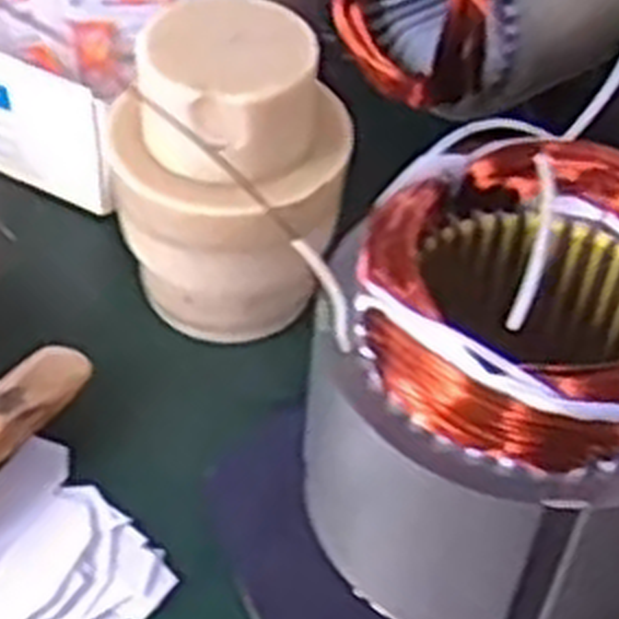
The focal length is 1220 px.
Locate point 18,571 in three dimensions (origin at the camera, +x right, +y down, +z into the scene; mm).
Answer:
(-125, 113, 519)

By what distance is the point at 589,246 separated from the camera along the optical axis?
1.563ft

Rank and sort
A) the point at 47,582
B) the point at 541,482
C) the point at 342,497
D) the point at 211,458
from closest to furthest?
1. the point at 541,482
2. the point at 342,497
3. the point at 47,582
4. the point at 211,458

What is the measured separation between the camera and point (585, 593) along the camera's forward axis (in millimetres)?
468

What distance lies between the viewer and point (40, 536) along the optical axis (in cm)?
53.3

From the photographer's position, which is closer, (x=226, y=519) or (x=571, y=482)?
(x=571, y=482)

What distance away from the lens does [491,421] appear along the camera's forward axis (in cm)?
38.5

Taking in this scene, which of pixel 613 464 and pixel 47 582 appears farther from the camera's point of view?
pixel 47 582

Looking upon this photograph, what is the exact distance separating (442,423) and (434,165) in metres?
0.110

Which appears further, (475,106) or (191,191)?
(475,106)

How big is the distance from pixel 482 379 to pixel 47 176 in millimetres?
373

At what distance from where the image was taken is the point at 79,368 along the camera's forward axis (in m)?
0.560

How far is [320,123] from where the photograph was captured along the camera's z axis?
0.568 meters

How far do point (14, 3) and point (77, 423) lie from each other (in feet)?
0.866

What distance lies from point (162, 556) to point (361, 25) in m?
0.366

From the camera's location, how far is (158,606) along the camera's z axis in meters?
0.517

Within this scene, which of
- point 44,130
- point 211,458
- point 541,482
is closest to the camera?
point 541,482

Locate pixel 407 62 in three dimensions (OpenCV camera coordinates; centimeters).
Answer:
(6.1, -15.2, 75.9)

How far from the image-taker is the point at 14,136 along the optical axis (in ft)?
2.221

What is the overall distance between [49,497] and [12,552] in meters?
0.031

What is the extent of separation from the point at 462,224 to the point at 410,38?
308mm

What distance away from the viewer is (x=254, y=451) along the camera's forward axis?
0.549 m

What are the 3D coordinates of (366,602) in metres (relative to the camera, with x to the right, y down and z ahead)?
(0.023, 0.117, 0.486)
